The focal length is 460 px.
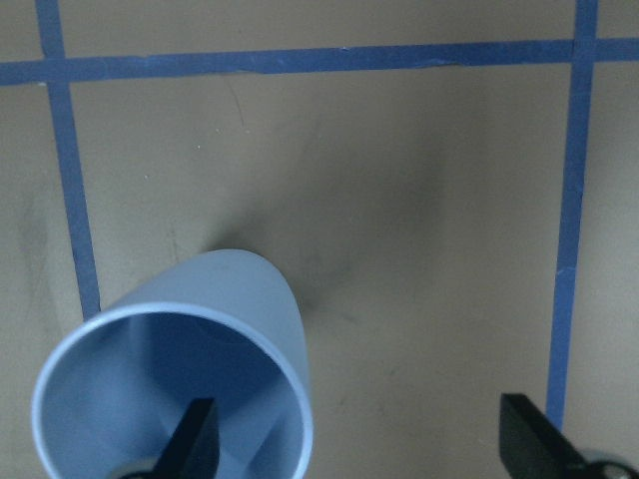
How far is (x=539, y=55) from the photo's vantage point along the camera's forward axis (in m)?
0.203

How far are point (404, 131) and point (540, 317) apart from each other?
0.381 ft

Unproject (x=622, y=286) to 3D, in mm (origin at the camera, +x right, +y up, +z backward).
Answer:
(149, -23, -228)

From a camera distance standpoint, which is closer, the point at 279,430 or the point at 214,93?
the point at 279,430

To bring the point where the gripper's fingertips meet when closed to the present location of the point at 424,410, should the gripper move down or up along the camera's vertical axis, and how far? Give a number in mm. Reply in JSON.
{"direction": "down", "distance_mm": 33}

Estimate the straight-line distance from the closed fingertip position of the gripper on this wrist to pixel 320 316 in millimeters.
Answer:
75

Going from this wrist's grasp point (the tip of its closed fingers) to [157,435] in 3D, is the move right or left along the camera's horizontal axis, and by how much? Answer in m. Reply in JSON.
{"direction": "left", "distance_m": 0.072}

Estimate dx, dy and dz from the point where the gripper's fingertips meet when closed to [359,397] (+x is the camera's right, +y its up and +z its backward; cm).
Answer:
(0.8, -2.5, -8.3)

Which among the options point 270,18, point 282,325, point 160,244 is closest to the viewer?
point 282,325

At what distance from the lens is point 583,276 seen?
227 mm

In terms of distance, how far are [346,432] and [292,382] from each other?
12.9cm

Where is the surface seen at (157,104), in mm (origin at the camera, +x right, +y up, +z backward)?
(-73, 61, -207)

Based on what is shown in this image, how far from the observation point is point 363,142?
0.212 meters

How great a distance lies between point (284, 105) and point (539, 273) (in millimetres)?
147

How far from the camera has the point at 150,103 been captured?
0.207 m

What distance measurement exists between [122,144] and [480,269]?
0.586ft

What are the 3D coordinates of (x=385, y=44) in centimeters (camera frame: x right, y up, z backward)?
(2.8, 8.5, -20.2)

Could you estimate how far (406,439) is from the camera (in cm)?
24.9

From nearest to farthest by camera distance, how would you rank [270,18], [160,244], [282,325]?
1. [282,325]
2. [270,18]
3. [160,244]

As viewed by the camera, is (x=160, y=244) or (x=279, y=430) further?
(x=160, y=244)

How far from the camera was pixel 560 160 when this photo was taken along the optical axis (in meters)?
0.214

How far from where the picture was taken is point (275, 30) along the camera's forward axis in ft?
0.657

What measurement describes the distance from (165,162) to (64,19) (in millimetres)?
73

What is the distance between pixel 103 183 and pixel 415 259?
152mm

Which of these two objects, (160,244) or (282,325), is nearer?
(282,325)

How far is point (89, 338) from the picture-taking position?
0.148 m

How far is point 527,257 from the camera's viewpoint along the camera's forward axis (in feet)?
0.738
